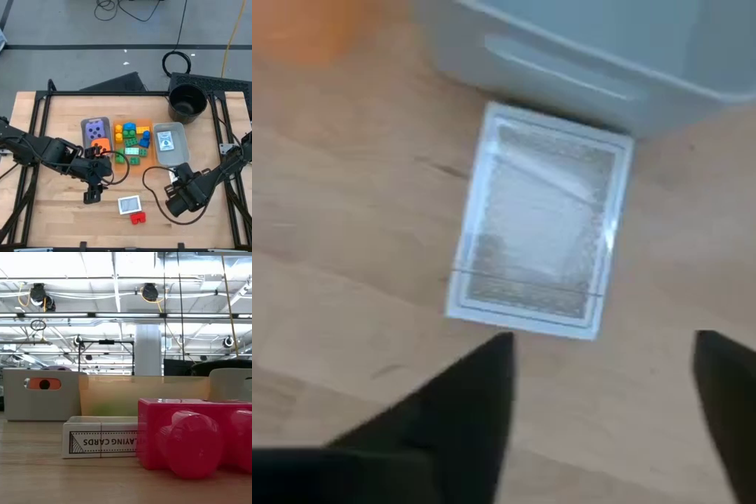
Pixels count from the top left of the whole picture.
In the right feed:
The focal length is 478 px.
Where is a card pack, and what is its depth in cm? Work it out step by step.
Position in the image: (543, 235)
Edges: (520, 329), (561, 119)
Span in the image = √((561 − 520)² + (329 − 119)²) = 214 px
Real span ≈ 10.0 cm
Distance = focal length × real span ÷ span in the image = 478 × 10.0 ÷ 214 = 22.3 cm
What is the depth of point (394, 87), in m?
0.214
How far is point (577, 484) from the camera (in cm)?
23.6
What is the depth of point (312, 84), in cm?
20.7
